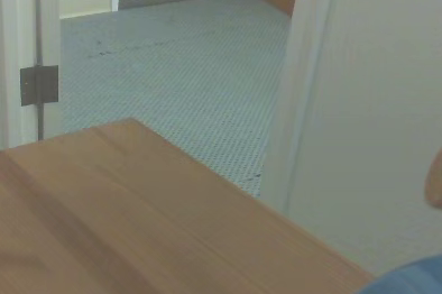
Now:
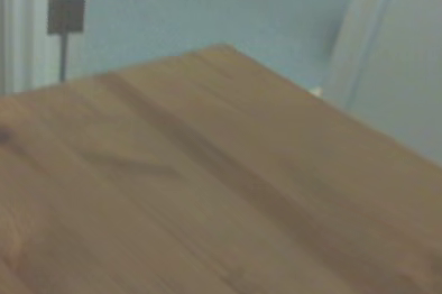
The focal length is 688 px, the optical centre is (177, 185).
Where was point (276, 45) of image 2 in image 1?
[260, 105]
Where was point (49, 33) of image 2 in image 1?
[24, 103]
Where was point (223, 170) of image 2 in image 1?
[95, 256]
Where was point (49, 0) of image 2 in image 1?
[21, 71]
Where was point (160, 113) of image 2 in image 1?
[43, 196]
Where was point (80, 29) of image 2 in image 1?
[55, 99]
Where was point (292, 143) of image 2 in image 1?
[178, 222]
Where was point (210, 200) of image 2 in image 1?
[71, 291]
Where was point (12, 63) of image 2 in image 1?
out of view
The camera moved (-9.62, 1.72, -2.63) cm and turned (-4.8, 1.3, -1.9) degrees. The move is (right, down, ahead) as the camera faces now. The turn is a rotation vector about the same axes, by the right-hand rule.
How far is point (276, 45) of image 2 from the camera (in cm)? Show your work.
Match in image 1: (260, 105)
Lens distortion: small
Corrected for the turn = (260, 105) rotated by (4.8, -1.3, 1.9) degrees = (249, 49)
Shift in x = 249 − 276 = -27 px
Pixels from centre = 249 − 177 = 72 px
Depth = (focal length × move right − pixels from centre × move ahead) / shift = (688 × (-9.62) − 72 × (-2.63)) / (-27) = (-6618.56 − (-189.36)) / (-27) = -6429.2 / (-27) = 238.1 cm
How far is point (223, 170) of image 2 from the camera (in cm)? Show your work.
Match in image 1: (95, 256)
Lens distortion: small
Corrected for the turn = (95, 256) rotated by (4.8, -1.3, 1.9) degrees = (78, 195)
Shift in x = 78 − 223 = -145 px
Pixels from centre = 78 − 177 = -99 px
Depth = (focal length × move right − pixels from centre × move ahead) / shift = (688 × (-9.62) − (-99) × (-2.63)) / (-145) = (-6618.56 − 260.37) / (-145) = -6878.93 / (-145) = 47.4 cm
